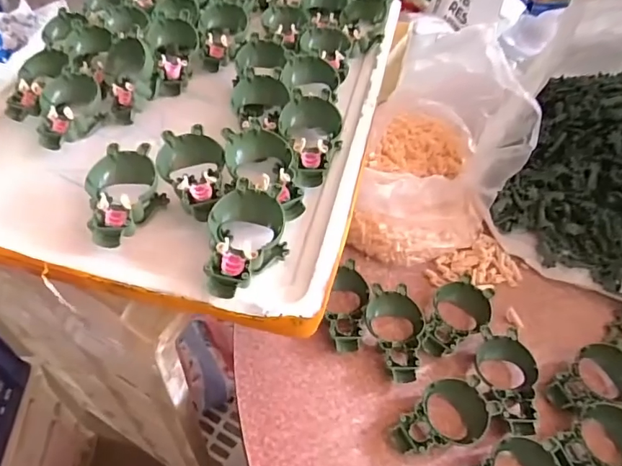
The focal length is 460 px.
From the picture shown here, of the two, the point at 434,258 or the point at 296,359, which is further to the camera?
the point at 434,258

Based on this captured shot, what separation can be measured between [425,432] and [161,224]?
0.313m

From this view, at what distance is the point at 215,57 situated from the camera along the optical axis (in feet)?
1.847

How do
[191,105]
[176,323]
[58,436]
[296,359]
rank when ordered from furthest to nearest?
[58,436] > [191,105] > [296,359] > [176,323]

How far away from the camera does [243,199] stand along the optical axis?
0.379 m

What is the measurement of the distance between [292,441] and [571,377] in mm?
296

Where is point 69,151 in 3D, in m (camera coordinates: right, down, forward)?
(-0.255, -0.086, 0.470)

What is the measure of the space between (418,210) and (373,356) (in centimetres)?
20.0

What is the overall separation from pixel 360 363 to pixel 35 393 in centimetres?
61.8

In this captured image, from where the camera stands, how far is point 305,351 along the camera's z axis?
0.472 metres

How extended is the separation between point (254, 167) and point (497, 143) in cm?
30.3

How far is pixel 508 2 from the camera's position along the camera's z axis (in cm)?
218.6

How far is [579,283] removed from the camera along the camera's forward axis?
1.943 feet

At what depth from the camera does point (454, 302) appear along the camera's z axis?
532 mm

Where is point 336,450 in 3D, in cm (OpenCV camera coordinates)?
(2.3, 20.0, 41.6)

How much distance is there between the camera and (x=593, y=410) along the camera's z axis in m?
0.465

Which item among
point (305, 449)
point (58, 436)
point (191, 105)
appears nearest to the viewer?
point (305, 449)

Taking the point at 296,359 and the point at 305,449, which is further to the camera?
the point at 296,359

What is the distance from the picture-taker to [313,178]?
0.428 m

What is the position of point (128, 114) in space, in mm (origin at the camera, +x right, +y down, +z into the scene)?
(-196, -126, 483)

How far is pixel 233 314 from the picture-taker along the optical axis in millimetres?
338

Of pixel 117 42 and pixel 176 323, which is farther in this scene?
pixel 117 42

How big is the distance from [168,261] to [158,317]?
53 mm
